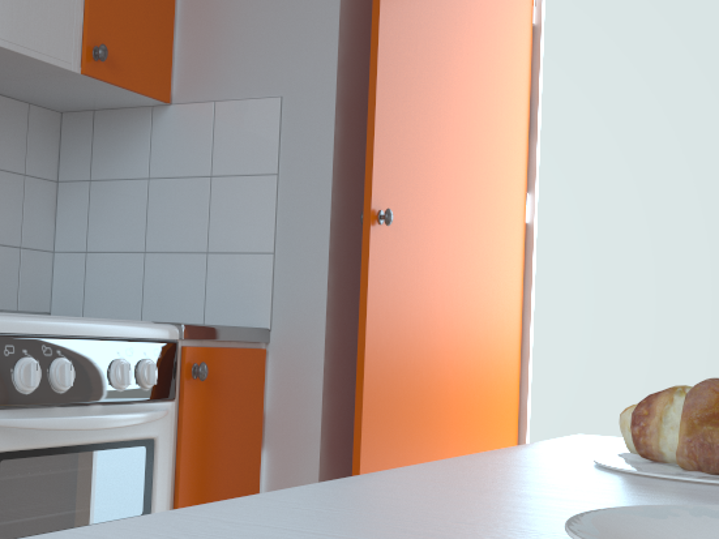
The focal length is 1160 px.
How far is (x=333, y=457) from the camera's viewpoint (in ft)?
8.82

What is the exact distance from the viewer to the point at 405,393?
9.00 ft

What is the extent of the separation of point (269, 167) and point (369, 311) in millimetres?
432

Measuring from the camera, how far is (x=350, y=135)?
275 cm

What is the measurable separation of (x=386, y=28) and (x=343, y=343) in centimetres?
74

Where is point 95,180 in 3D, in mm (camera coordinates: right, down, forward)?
(-683, -230, 2959)

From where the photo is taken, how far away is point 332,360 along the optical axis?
2675mm

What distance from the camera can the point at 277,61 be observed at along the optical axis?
2752 mm

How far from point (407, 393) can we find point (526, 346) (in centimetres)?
71

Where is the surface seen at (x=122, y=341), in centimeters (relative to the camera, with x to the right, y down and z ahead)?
(-45, 14, 219)

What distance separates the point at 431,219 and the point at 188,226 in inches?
23.4

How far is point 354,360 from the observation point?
2.78 meters

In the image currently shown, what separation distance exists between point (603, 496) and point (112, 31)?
2266 millimetres

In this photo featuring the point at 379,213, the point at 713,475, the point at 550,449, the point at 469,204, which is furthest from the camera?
the point at 469,204

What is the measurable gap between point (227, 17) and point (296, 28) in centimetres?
20

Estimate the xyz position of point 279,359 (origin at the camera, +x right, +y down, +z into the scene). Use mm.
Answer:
(-186, 210, 2688)

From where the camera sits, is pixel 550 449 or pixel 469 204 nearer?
pixel 550 449

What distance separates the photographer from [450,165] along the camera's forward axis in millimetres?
2942

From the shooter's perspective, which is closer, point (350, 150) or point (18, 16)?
point (18, 16)

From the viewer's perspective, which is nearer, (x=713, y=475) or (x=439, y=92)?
(x=713, y=475)

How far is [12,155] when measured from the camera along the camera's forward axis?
2860 mm

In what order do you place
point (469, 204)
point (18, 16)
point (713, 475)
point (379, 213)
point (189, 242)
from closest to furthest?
point (713, 475) < point (18, 16) < point (379, 213) < point (189, 242) < point (469, 204)

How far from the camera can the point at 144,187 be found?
2887 mm
